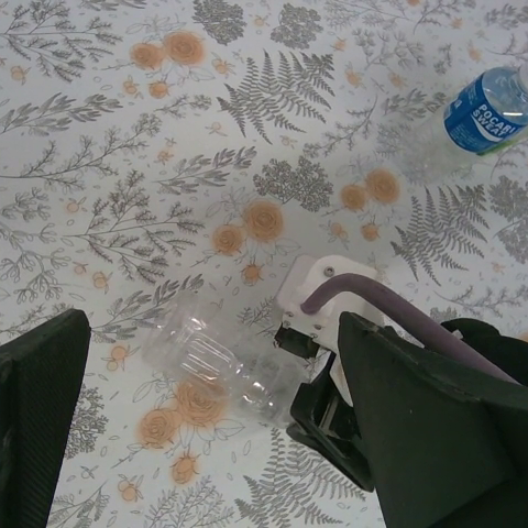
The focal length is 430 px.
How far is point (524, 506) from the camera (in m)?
0.061
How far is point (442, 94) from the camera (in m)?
0.514
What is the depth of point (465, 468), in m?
0.070
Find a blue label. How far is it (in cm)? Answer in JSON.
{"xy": [474, 125], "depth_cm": 37.9}
